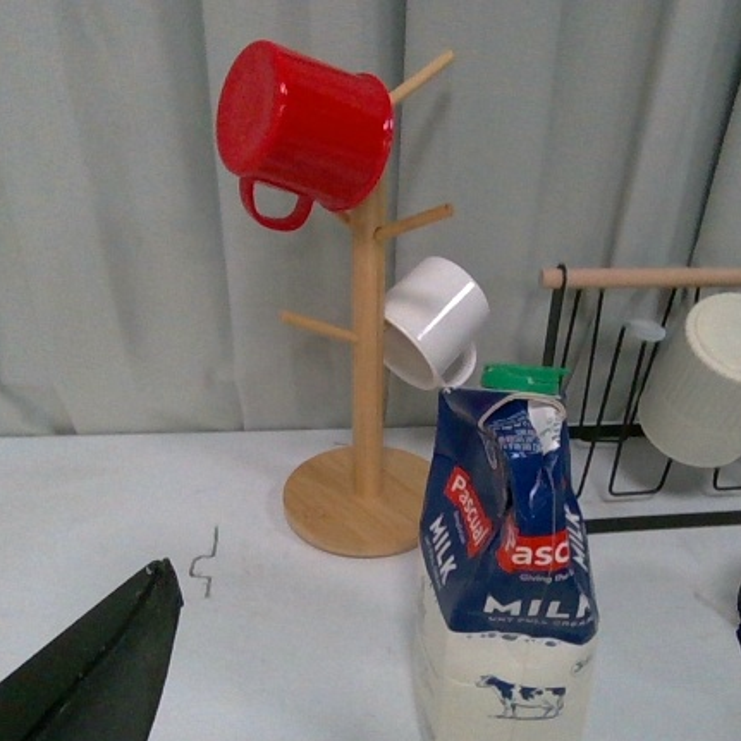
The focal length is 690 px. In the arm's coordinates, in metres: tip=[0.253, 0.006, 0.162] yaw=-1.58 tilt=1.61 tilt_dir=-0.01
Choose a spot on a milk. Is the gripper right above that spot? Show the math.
Milk: pixel (508, 587)
Where the gripper would land: below the picture
Error right in the picture ≈ 0.042 m
Error up in the picture ≈ 0.122 m
Picture right, in the arm's axes = (cos(yaw), sin(yaw)) = (cos(-1.58), sin(-1.58)) = (-0.009, -1.000)
Picture up, in the arm's axes = (-sin(yaw), cos(yaw)) = (1.000, -0.009)
Move = error right · picture right + error up · picture up = 0.042 · (-0.009, -1.000) + 0.122 · (1.000, -0.009) = (0.122, -0.043) m
Goal = tip + move = (0.253, 0.006) + (0.122, -0.043) = (0.375, -0.037) m
Length of the move = √(0.122² + (-0.043)²) = 0.129 m
Lined up (within 0.02 m)? 0.129 ≥ 0.02, so no
